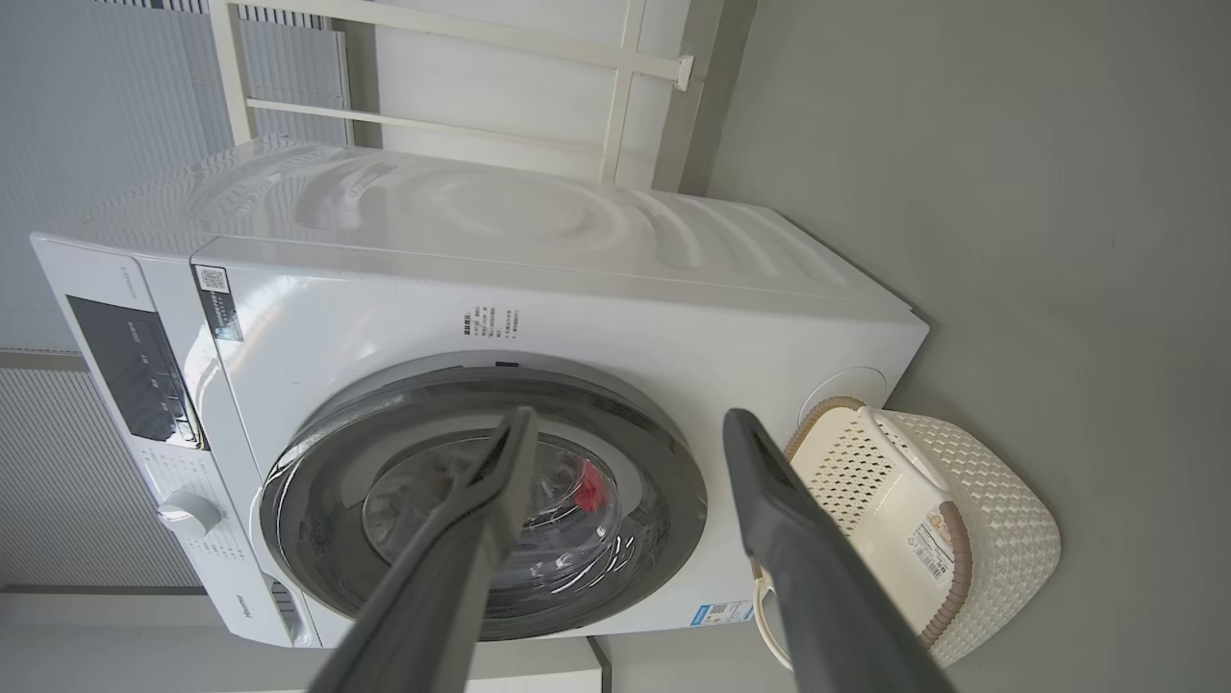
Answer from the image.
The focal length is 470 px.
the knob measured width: 5.2 cm
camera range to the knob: 46.5 cm
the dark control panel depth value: 39.6 cm
